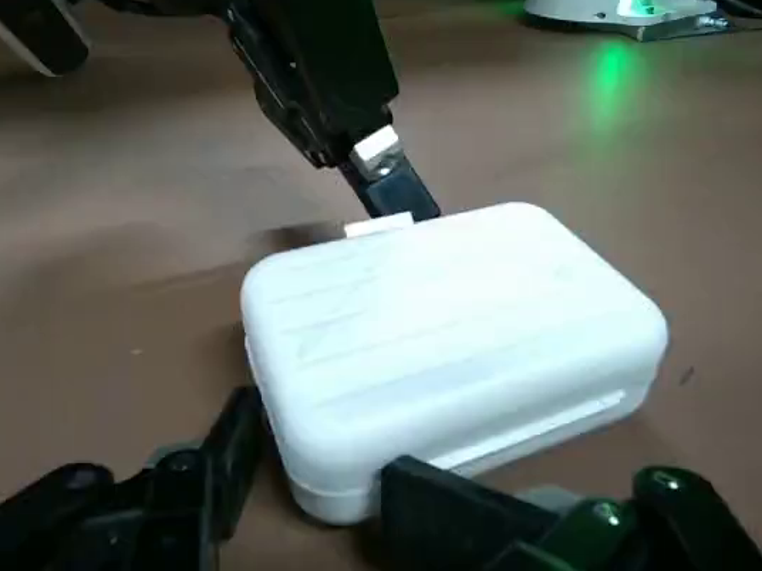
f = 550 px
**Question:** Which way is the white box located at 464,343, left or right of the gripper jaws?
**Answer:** Right.

